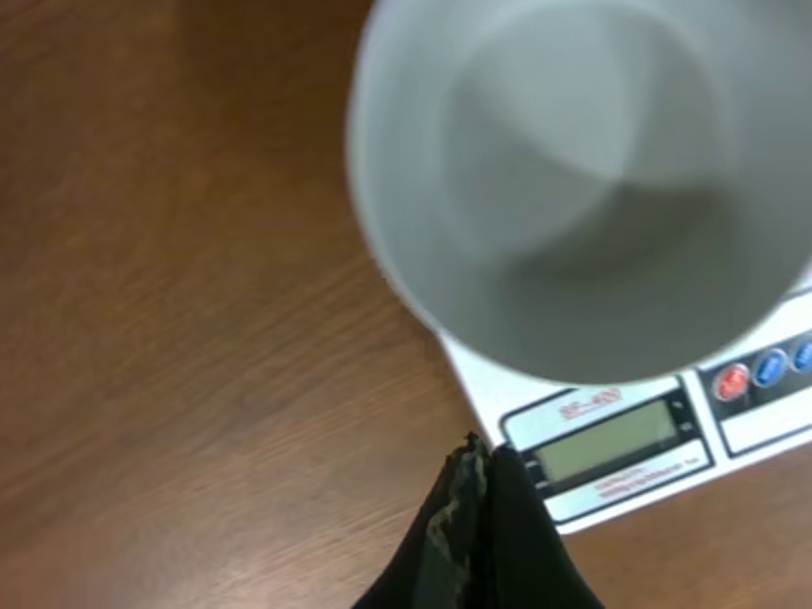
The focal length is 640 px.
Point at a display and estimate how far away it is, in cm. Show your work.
Pixel: (643, 428)
Edge pixels: (543, 465), (670, 416)
Size in the image = sqrt((670 - 543)^2 + (465 - 416)^2) = 136 px
Actual size ≈ 5.1 cm
Distance from the camera = focal length * actual size / size in the image = 640 * 5.1 / 136 = 24.0 cm
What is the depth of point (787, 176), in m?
0.17
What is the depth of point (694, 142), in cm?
19.5
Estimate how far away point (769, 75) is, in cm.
16.9
